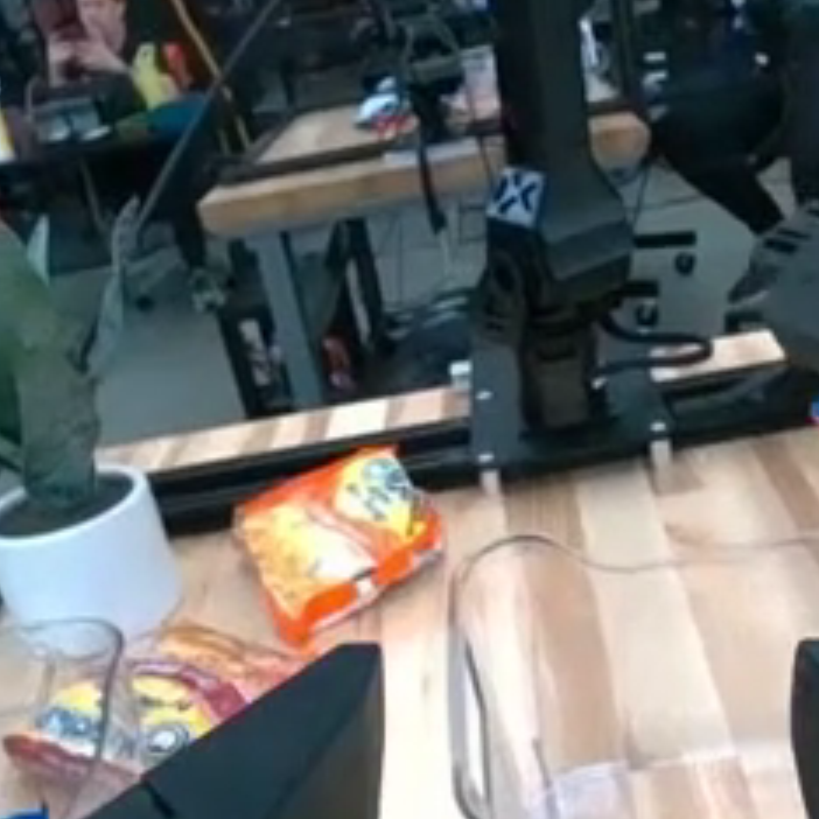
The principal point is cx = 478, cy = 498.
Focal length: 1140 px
Hey, could you tell me where the orange Maruchan packet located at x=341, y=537 sits relative to the gripper camera? Give me x, y, z in cm, with the axes defined as x right, y down, z forward.
=> -7.9, 2.5, 64.9
